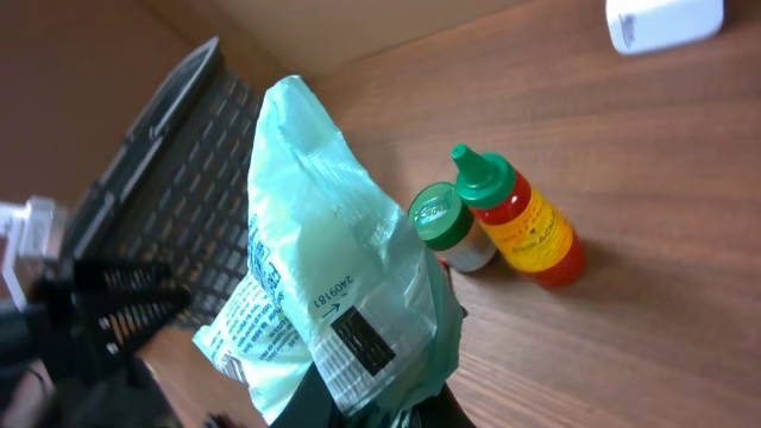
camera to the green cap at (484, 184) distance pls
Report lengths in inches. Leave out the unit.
10.2
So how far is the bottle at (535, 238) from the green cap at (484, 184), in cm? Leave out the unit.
6.8
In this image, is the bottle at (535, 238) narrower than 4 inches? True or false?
True
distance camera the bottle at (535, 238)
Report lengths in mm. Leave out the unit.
291
